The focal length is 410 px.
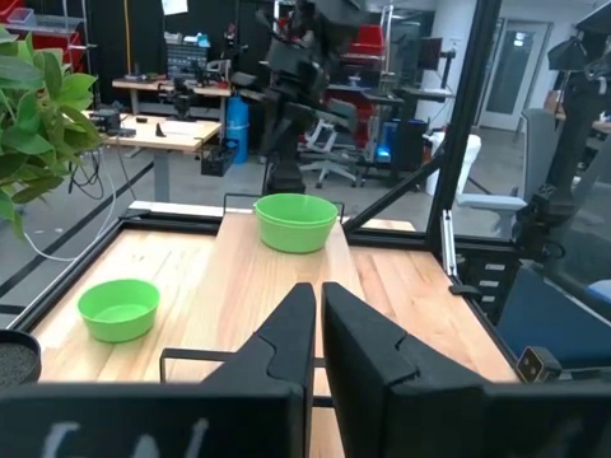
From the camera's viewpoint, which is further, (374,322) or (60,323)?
(60,323)

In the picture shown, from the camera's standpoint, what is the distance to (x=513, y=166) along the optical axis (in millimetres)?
4116

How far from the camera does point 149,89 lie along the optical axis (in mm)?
3426

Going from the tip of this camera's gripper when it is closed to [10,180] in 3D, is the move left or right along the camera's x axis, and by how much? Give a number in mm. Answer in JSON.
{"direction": "left", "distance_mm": 216}

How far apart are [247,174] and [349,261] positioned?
2992mm

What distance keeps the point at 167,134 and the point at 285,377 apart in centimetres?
217.9

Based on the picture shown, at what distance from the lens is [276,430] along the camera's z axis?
0.03 m

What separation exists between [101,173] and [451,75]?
3017mm

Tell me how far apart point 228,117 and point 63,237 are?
1680 millimetres

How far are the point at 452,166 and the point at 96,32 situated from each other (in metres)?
3.65

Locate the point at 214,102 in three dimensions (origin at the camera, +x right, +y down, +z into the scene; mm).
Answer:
(-798, -1102, 3557)

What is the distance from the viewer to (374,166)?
3637mm

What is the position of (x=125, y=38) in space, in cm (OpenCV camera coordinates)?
(-155.3, -163.8, 345.6)

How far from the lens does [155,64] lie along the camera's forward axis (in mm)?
3520

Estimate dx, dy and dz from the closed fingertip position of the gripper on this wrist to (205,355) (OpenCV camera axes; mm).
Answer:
(-89, 88, 235)

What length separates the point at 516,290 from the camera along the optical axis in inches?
41.89

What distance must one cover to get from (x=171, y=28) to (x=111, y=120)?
188.9 cm

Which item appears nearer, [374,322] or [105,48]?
[374,322]

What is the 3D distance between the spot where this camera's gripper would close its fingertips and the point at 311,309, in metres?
0.02

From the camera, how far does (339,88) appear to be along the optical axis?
3548mm

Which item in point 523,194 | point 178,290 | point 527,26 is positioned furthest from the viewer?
point 527,26

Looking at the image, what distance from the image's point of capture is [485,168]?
13.052ft

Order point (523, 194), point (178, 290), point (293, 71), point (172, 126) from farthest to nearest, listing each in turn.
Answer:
point (172, 126) → point (523, 194) → point (178, 290) → point (293, 71)

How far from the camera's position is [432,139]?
3.60 m

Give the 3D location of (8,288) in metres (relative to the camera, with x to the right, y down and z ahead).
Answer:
(-1.506, 0.300, 1.982)

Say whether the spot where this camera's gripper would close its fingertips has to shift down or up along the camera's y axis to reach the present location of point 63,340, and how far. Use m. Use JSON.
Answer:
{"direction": "down", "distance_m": 0.142}

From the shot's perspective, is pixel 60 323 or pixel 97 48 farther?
pixel 97 48
